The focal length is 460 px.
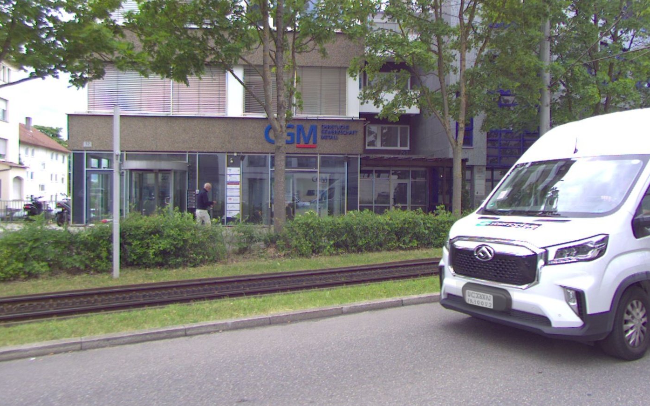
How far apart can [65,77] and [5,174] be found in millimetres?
38420

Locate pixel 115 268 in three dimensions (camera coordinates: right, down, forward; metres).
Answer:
(-4.00, 1.20, 8.62)

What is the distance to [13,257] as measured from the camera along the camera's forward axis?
7944mm

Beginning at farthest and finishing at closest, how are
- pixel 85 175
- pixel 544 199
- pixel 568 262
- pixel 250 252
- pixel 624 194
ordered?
pixel 85 175
pixel 250 252
pixel 544 199
pixel 624 194
pixel 568 262

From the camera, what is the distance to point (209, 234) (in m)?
10.3

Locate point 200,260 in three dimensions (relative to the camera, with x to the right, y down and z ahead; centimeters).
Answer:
(-267, 118, 969)

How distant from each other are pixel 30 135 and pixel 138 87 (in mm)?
47452

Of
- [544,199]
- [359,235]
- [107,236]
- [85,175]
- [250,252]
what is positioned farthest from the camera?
[85,175]

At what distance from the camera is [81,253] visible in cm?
887

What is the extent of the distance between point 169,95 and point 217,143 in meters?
2.57

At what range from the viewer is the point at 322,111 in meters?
18.2

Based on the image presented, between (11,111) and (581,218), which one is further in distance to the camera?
(11,111)

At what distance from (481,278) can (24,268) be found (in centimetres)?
773

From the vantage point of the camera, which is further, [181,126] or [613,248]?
[181,126]

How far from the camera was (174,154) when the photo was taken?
57.7 feet

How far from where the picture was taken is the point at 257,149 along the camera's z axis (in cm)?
1790

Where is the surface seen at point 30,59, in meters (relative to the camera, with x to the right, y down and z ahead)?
(-5.77, -2.70, 8.71)

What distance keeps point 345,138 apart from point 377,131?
40.7 feet

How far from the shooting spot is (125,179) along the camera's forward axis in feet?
54.4

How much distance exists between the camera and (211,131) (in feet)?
57.6

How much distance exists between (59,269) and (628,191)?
362 inches

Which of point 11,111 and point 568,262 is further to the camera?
point 11,111

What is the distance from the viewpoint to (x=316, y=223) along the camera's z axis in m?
11.5
